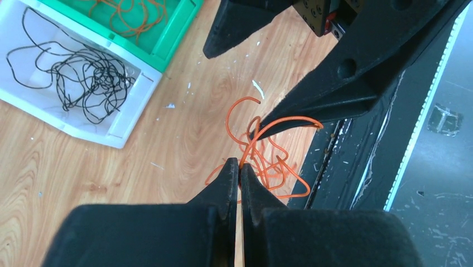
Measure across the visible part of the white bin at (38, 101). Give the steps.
True size: about 11.9 cm
Opposite edges: (37, 117), (86, 28)
Apparent size = sqrt((86 - 37)^2 + (117 - 28)^2) = 102 px
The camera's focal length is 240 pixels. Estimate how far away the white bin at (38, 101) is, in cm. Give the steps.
Distance from the camera = focal length * true size / apparent size = 240 * 11.9 / 102 = 28.0 cm
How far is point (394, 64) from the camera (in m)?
0.108
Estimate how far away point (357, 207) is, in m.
0.393
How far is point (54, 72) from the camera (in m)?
0.322
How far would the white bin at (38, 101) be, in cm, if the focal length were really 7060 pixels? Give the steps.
Distance from the camera = focal length * true size / apparent size = 7060 * 11.9 / 102 = 823.7 cm
